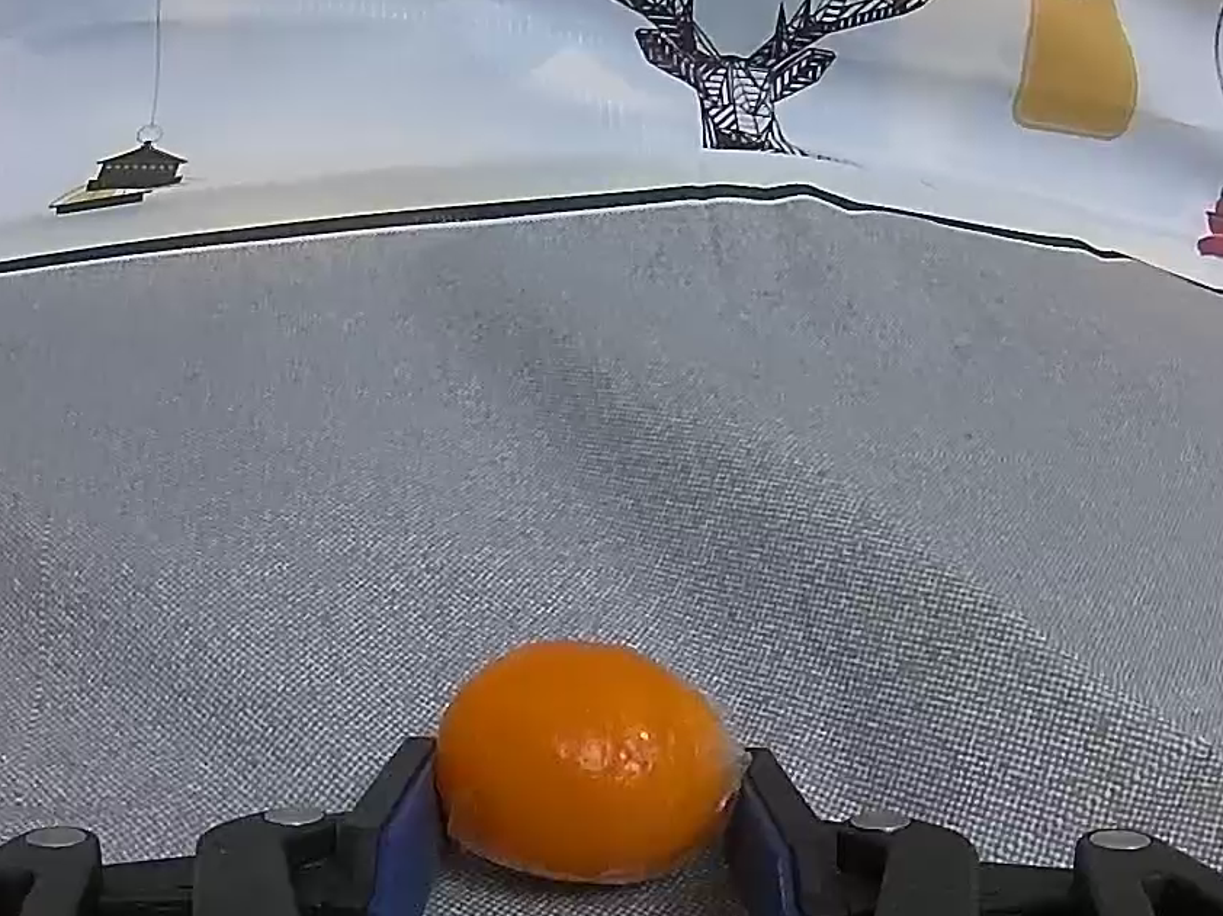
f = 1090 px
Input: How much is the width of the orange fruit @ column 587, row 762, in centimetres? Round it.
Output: 4 centimetres
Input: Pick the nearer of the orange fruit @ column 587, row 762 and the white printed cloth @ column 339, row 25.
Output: the orange fruit
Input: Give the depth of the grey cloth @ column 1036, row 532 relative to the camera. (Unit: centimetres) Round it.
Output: 21 centimetres
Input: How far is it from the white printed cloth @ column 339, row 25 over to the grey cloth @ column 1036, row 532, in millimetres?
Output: 313 millimetres
